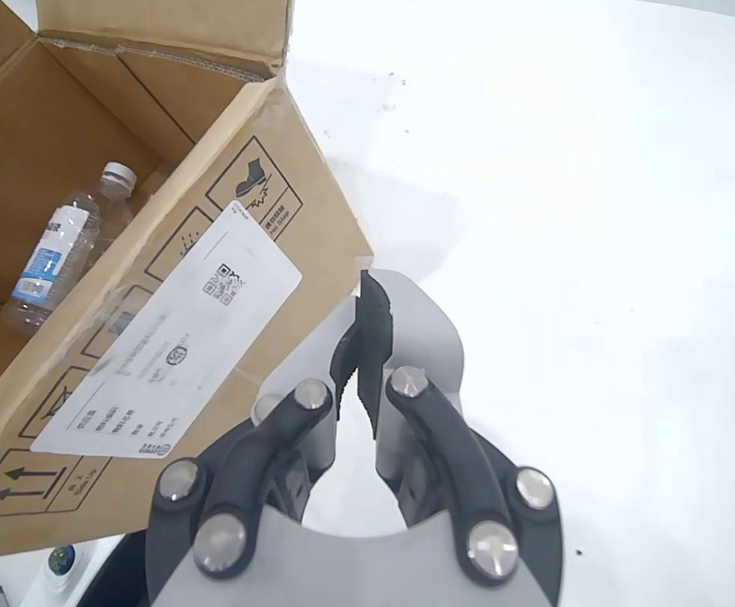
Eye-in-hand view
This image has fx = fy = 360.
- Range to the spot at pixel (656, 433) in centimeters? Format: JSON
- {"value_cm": 19.4}
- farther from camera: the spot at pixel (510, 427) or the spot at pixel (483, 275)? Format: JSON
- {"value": "spot at pixel (483, 275)"}
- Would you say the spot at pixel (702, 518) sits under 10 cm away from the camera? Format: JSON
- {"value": false}
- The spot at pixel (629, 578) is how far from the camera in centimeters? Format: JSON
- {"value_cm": 17.5}
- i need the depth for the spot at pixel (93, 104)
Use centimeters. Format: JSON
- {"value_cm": 29.7}
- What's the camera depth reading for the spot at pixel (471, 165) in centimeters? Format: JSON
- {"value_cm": 29.1}
